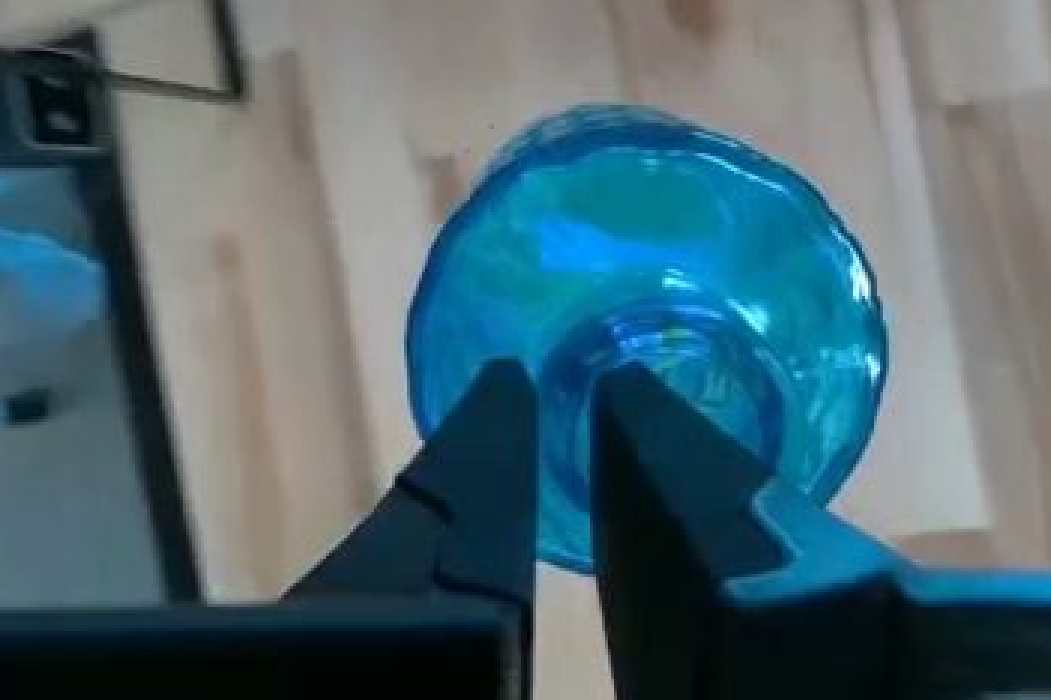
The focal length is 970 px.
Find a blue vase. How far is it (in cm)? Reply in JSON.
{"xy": [642, 246], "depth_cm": 11.4}
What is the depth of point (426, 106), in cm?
38.2
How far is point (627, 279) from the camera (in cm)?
11.4
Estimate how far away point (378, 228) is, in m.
0.391
